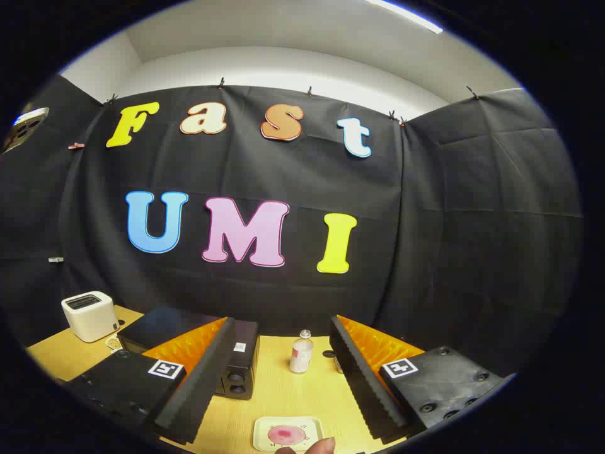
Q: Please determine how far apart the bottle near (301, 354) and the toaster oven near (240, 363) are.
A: 22.2 centimeters
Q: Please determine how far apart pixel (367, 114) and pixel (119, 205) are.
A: 141.4 centimeters
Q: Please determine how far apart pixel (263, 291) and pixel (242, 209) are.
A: 41.4 centimeters
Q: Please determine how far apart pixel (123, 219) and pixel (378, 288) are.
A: 131.7 centimeters
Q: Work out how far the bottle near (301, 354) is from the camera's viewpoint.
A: 46.7 centimeters
